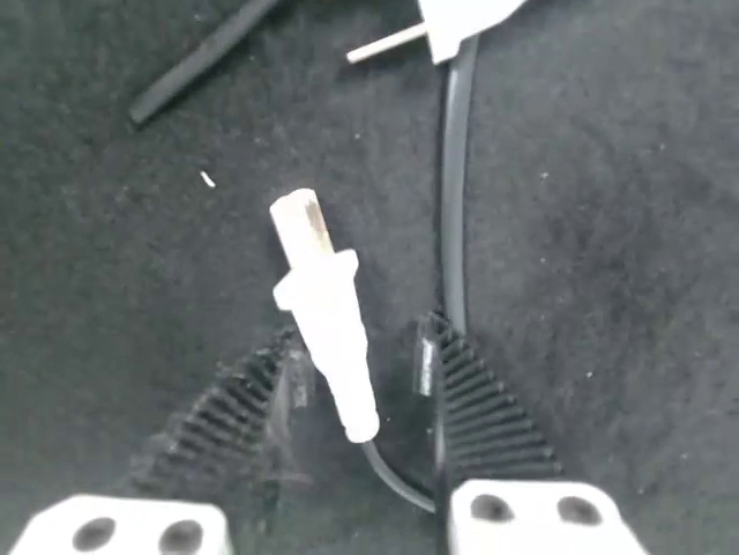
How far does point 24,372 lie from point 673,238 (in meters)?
0.151

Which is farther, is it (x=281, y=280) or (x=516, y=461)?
(x=281, y=280)

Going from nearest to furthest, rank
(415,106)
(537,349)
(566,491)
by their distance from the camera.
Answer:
(566,491) < (415,106) < (537,349)

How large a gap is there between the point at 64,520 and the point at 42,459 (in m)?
0.072

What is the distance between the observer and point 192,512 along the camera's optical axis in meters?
0.074

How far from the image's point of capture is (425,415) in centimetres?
13.1

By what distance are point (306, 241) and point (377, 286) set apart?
2.1cm

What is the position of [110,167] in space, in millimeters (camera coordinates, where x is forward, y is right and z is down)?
(106, -51, -21)

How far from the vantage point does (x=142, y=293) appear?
0.116 meters

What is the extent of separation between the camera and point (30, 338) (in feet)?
0.388

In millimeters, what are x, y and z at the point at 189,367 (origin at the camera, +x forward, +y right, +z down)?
(123, -41, 23)

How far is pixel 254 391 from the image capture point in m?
0.102

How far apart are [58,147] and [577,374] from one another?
0.126 m

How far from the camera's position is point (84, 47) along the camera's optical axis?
98 millimetres

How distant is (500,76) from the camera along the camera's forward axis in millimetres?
103

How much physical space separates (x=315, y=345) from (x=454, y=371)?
29 millimetres

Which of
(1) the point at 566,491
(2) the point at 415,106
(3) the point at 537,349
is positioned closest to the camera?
(1) the point at 566,491

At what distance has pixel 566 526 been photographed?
0.073 m

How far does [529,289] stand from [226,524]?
3.15 inches

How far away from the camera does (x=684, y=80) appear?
105 mm

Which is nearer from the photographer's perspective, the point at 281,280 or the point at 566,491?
the point at 566,491

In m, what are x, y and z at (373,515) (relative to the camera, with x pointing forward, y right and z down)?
(0.142, 0.003, 0.066)

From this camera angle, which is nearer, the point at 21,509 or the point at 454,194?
the point at 454,194
